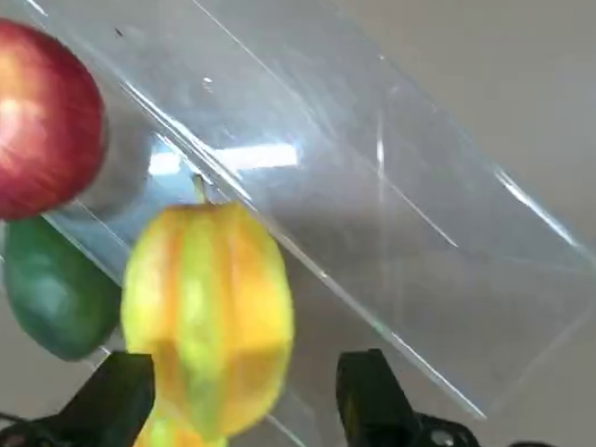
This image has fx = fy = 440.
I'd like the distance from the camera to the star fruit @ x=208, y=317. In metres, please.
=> 0.166 m
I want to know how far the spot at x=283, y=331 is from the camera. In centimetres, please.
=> 18.4 cm
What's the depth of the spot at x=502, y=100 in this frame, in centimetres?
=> 31.1 cm
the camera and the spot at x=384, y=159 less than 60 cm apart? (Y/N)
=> Y
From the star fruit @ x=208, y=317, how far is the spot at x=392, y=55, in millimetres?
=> 228 mm
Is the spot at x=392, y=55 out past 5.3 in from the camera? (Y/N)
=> Y
